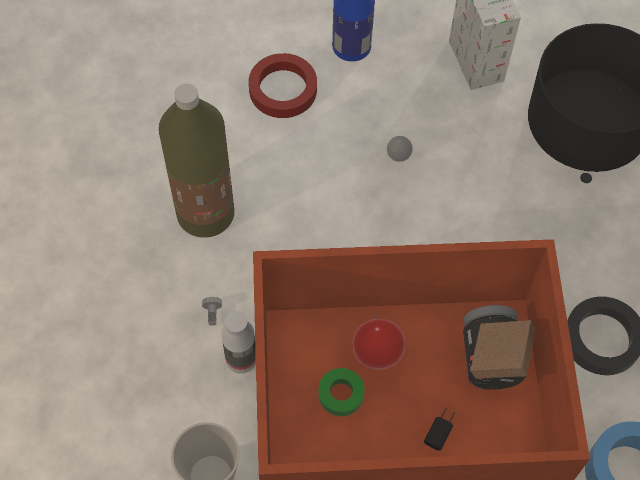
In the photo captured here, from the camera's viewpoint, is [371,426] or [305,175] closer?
[371,426]

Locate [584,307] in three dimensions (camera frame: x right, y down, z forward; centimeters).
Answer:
(37.8, 9.6, 163.1)

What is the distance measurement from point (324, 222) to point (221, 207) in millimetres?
166

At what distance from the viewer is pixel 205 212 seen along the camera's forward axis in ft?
5.372

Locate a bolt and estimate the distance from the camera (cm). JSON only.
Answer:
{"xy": [212, 308], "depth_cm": 162.9}

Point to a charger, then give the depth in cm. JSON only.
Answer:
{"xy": [438, 432], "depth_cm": 154.8}

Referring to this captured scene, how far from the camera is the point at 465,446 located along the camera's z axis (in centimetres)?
155.6

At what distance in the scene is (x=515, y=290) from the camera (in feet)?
5.342

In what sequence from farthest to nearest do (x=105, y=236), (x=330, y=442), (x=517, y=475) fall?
(x=105, y=236), (x=330, y=442), (x=517, y=475)

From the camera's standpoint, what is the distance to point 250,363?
1.585 m

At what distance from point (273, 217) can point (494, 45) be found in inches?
16.81

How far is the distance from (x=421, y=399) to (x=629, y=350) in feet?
0.988

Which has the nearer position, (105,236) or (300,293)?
(300,293)

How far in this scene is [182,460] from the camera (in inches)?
58.71

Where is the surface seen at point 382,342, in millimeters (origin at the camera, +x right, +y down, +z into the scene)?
(85, 139, 1550)

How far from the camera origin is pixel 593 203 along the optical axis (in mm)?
1738

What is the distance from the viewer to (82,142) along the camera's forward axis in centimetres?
178.0

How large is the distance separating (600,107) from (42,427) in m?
0.982

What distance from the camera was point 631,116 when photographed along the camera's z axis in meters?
1.808
